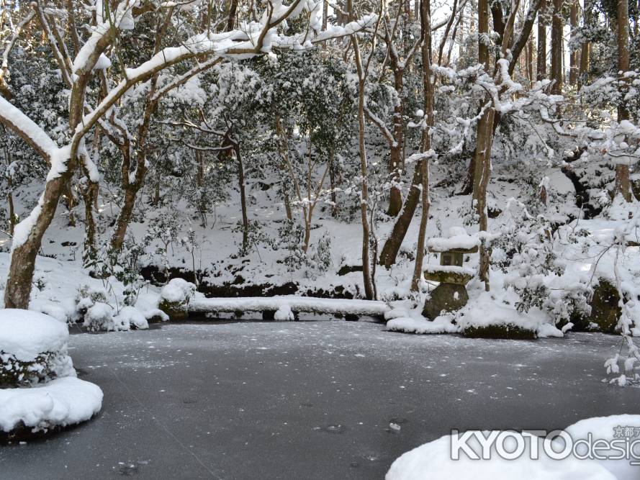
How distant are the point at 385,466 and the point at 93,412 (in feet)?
8.93

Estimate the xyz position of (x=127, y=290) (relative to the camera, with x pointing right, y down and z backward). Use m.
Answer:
(-4.05, 1.06, -10.83)

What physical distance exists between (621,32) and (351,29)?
9.88 metres

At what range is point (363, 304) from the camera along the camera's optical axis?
38.3ft

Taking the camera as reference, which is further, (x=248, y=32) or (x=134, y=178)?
(x=134, y=178)

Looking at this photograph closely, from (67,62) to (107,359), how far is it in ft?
26.1

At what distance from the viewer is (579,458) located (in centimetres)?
262

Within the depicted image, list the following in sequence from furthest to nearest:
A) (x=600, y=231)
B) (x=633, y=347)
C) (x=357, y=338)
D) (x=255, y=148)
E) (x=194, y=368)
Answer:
1. (x=255, y=148)
2. (x=600, y=231)
3. (x=357, y=338)
4. (x=194, y=368)
5. (x=633, y=347)

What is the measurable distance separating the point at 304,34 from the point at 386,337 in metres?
5.22

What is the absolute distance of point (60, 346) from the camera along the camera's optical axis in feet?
16.3

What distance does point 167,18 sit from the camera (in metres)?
8.69

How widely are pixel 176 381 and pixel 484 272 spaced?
6755mm

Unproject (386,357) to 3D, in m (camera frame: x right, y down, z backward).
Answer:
(0.95, 1.68, -7.32)

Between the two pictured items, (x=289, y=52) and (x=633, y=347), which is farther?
(x=289, y=52)

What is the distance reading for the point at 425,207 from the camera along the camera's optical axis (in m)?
11.9

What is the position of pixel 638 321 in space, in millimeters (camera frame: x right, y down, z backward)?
(5677, 1448, -9073)

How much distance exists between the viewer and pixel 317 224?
17.9 meters

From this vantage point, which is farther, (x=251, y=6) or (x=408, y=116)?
(x=408, y=116)

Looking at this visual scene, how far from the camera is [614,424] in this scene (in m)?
2.88

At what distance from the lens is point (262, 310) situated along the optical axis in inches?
462

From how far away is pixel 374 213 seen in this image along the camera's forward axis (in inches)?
684

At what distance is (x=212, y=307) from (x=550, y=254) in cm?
716

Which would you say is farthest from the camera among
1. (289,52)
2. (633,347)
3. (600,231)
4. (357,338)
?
(289,52)
